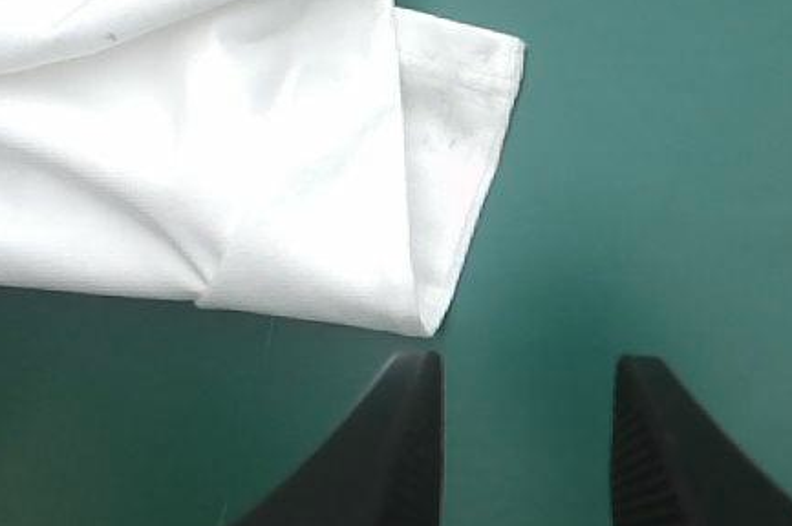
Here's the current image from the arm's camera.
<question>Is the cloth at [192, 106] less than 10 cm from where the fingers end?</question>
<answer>No</answer>
